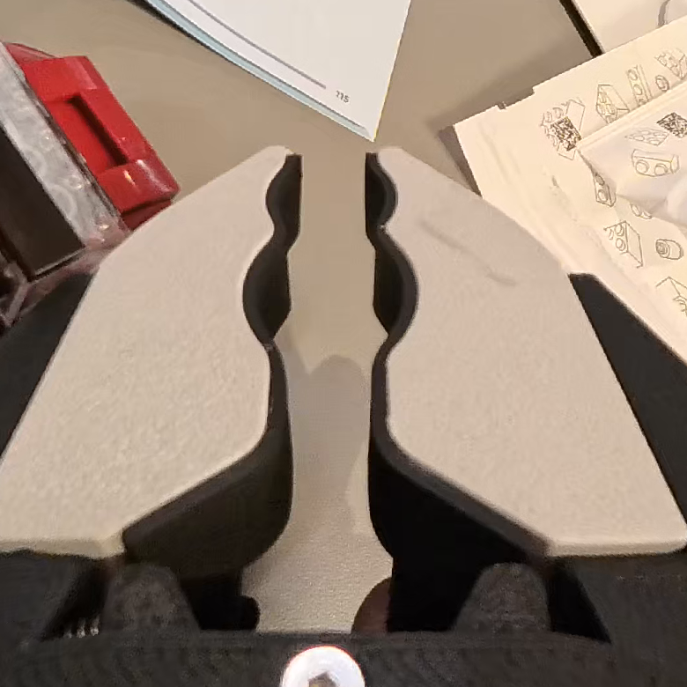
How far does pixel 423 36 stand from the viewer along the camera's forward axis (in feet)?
0.747

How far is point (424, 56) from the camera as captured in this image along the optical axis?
0.226m

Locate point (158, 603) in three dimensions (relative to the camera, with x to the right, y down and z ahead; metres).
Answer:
(-0.015, 0.020, 0.064)

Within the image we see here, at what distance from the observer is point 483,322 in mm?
89

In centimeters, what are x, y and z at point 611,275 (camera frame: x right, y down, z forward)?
(8.6, -2.4, 22.4)

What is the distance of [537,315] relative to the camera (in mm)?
89

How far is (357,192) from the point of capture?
0.645 feet

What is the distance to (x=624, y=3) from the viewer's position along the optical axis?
0.964 feet

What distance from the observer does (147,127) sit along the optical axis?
6.68 inches

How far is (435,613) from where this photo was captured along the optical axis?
6.82 inches

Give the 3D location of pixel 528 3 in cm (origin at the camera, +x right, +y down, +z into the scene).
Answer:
(7.6, -13.9, 26.4)

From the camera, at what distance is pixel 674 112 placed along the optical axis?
252mm
